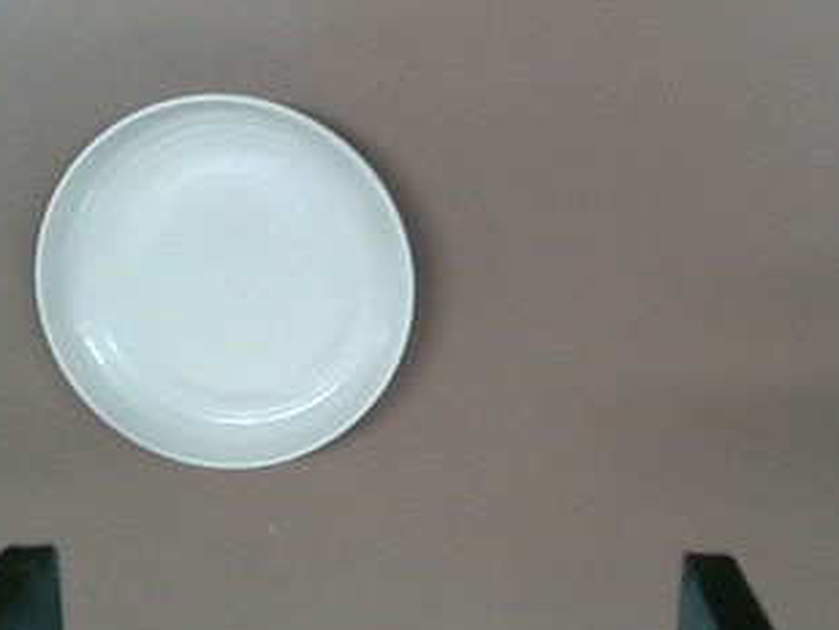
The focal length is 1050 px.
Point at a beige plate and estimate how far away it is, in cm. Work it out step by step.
Location: (226, 281)
Edges: (36, 282), (414, 282)
Apparent size = 414 - 36 = 378 px
True size: about 19.9 cm
Depth = focal length * true size / apparent size = 1050 * 19.9 / 378 = 55.3 cm
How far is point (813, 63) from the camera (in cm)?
53.8
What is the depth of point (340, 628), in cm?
59.6
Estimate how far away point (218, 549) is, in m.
0.593
